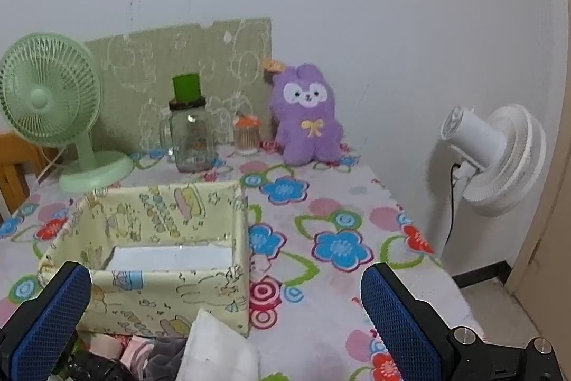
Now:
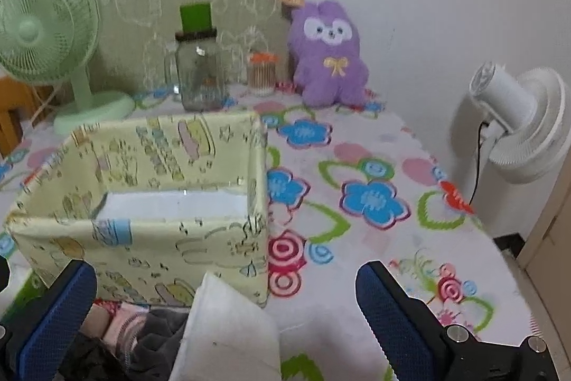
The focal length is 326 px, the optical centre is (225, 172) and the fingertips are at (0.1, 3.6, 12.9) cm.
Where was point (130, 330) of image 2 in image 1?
[141, 355]
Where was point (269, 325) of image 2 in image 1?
[250, 349]
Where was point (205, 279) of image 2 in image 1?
[199, 314]
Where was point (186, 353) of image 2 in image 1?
[186, 367]
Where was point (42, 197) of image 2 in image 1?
[64, 251]
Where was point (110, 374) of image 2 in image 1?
out of view
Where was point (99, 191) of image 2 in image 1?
[108, 246]
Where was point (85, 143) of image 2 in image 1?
[96, 206]
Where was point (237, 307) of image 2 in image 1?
[224, 335]
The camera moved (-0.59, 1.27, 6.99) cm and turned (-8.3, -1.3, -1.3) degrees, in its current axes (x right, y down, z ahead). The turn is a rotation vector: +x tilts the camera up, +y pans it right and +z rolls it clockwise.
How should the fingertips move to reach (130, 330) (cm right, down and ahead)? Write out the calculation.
Same point in image 1: (141, 355)
Lens distortion: too large to triangulate
Depth ≈ 22.0 cm
Right of the camera ≈ -7.3 cm
Down from the camera ≈ 12.1 cm
Offset = (right, down, depth) − fingertips = (-7.3, 12.1, 22.0) − (0.1, 3.6, 12.9) = (-7.4, 8.5, 9.1) cm
If I closed now, would that point be between the fingertips? no
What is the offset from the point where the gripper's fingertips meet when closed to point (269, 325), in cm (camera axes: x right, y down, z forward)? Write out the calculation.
Same point in image 1: (250, 349)
Lens distortion: too large to triangulate
Depth ≈ 20.6 cm
Right of the camera ≈ 3.0 cm
Down from the camera ≈ 10.6 cm
Offset = (right, down, depth) − fingertips = (3.0, 10.6, 20.6) − (0.1, 3.6, 12.9) = (2.9, 7.0, 7.7) cm
If I closed now, would that point be between the fingertips? no
